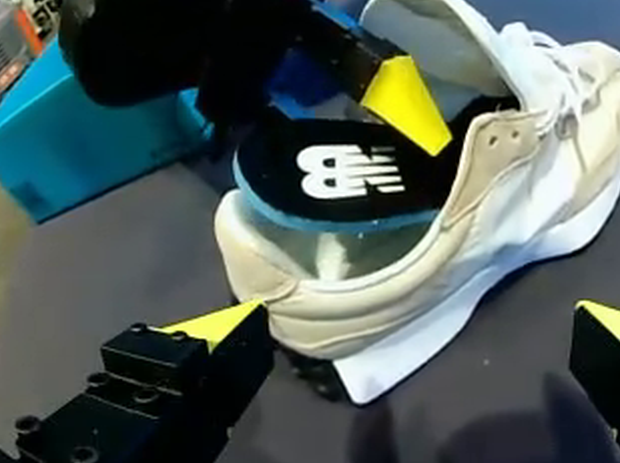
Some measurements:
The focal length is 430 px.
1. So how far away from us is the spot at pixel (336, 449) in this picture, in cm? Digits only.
21.0
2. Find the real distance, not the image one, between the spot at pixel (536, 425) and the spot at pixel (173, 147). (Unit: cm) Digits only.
39.6
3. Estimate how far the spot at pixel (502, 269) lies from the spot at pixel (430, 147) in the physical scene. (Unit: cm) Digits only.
9.0
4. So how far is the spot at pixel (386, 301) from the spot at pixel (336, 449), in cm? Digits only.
10.4
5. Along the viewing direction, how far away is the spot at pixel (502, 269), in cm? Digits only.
20.4
